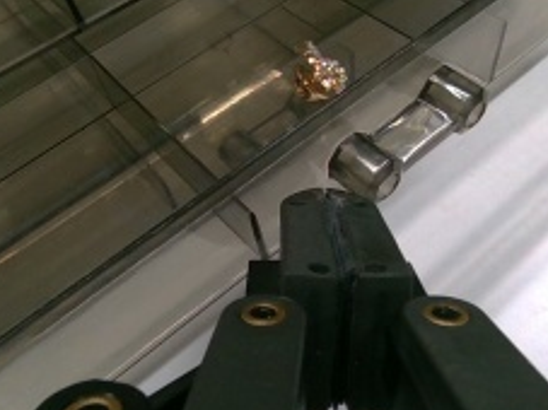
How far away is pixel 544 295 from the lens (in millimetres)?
134

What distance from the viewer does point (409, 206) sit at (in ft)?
0.51

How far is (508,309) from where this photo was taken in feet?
0.44

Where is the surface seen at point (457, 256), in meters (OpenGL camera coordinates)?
(0.051, -0.014, -0.144)

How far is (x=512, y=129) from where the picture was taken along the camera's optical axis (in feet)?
0.54

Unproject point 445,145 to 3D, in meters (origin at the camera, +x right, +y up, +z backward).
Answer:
(0.054, 0.019, -0.165)

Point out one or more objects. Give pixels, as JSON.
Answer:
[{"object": "clear cylindrical bar handle", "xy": [406, 131]}]

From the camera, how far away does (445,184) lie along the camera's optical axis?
158 mm

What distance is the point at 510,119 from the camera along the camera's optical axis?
0.552 ft

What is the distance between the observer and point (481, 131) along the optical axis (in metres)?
0.17

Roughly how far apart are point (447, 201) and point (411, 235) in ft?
0.05

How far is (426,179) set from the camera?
0.16 metres
